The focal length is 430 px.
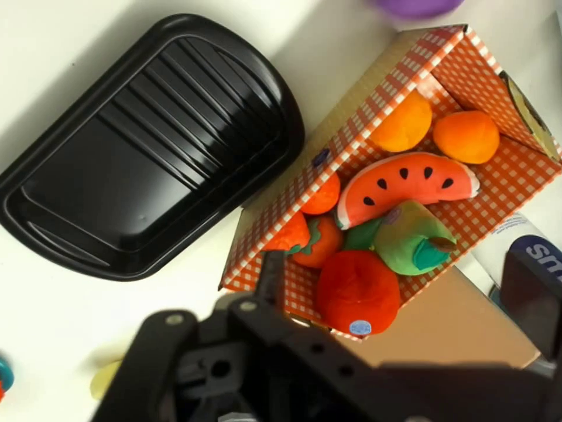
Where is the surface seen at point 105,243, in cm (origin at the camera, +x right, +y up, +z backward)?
(-16.8, -3.1, -42.7)

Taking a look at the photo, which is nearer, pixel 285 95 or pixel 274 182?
pixel 285 95

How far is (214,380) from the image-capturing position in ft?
0.38

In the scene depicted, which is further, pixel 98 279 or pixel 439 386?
pixel 98 279

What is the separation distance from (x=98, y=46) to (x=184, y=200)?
0.490ft

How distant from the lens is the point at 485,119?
0.36 m

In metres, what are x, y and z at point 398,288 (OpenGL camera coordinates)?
(0.111, -0.073, -0.399)

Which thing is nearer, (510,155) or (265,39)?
(265,39)

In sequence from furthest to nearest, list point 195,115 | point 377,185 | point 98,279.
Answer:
point 98,279 → point 377,185 → point 195,115

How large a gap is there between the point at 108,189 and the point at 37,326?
0.649 ft

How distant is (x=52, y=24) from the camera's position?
31.1 cm

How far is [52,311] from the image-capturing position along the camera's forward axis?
47.1 cm

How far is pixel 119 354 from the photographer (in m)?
0.53

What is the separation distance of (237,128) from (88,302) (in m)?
0.25

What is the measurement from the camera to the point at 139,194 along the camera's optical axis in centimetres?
40.3

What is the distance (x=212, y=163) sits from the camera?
0.40 m

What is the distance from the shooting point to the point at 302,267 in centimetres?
44.1

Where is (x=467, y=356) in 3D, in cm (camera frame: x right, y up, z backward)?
(20.9, -16.3, -46.9)

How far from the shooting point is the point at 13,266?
42.8 cm

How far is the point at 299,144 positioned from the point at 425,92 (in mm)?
125

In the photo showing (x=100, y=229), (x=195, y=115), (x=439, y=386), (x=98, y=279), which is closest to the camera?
(x=439, y=386)

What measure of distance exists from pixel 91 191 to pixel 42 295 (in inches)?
5.58

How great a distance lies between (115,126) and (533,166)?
35.6 cm
